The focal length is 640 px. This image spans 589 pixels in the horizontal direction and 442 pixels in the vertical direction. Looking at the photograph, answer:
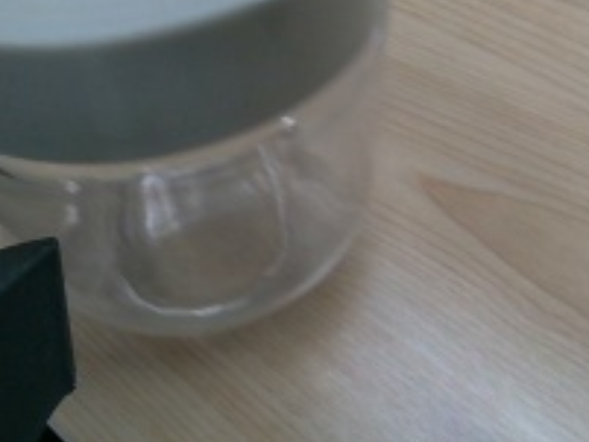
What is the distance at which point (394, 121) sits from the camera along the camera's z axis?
0.578ft

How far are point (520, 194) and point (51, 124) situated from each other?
4.71 inches

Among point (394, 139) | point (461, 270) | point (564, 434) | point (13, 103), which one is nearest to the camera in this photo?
point (13, 103)

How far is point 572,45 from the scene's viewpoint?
0.626ft

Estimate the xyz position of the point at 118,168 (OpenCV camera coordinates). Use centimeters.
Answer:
(-2.3, -0.7, 8.3)

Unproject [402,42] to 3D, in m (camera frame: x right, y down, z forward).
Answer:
(0.033, -0.055, 0.195)

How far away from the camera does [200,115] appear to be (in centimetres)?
7.8

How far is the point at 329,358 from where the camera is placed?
0.450 ft

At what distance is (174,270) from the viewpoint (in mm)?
147

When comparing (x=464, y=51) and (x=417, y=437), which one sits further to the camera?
(x=464, y=51)

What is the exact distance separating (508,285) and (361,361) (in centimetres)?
3.9

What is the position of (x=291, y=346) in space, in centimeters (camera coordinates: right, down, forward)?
(-0.1, 2.8, 13.9)

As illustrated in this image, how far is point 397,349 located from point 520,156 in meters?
0.066

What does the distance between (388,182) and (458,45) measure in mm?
59

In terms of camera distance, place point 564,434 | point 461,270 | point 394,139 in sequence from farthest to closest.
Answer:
1. point 394,139
2. point 461,270
3. point 564,434

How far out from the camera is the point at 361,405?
131 mm

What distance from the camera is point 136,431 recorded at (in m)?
0.130

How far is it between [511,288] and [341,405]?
4.8cm

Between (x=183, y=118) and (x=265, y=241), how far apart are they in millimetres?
78

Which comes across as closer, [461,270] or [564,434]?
[564,434]

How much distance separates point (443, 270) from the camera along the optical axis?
14.8 centimetres

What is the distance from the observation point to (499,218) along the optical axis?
0.156 m
